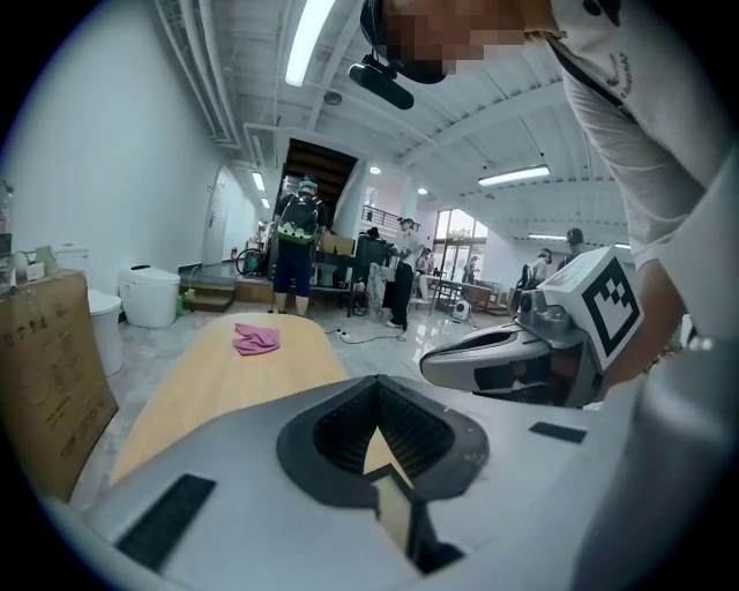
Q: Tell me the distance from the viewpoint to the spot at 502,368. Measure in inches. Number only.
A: 4.2
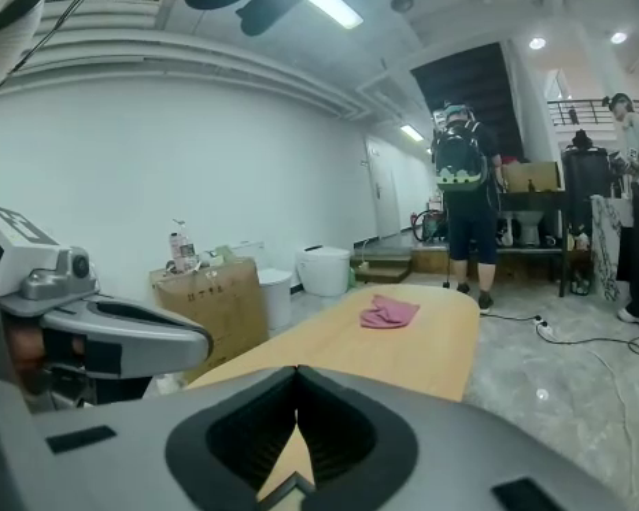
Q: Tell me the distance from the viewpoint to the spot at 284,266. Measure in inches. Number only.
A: 89.1
